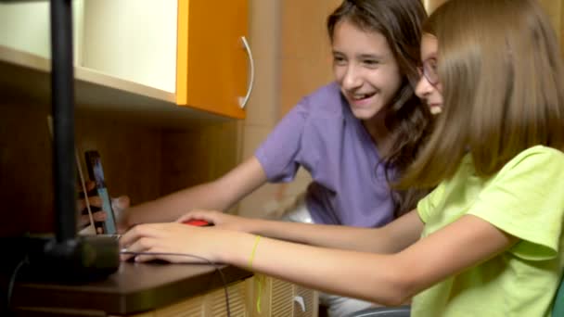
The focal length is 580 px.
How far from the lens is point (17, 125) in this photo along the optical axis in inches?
40.4

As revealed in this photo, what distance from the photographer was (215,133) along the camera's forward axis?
1648 millimetres

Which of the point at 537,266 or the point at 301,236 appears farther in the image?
the point at 301,236

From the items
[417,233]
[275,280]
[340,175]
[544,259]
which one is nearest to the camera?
[544,259]

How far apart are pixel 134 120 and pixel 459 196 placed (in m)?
0.79

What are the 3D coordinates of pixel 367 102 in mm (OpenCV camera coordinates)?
(192, -126, 1291)

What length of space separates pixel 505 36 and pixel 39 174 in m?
0.86

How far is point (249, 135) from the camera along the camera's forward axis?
1.71 m

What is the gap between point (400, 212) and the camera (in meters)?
1.31

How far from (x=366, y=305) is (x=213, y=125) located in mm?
662

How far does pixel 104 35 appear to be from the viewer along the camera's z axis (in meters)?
1.12

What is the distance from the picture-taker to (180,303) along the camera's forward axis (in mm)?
600

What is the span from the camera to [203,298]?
654 millimetres

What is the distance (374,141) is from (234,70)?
0.37 metres

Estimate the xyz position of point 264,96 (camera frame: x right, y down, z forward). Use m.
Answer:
(-0.05, -0.19, 1.73)

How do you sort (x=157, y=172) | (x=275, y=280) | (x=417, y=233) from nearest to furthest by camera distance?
(x=275, y=280) < (x=417, y=233) < (x=157, y=172)

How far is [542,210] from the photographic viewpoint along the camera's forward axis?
0.71m

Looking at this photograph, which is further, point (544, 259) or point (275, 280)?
point (275, 280)

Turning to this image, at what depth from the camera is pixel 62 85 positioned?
0.49 m

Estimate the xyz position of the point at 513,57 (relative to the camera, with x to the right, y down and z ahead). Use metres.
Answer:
(0.30, -0.13, 0.75)

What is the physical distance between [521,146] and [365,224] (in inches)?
23.5

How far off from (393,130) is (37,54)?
0.86 metres

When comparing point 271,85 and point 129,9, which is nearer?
point 129,9
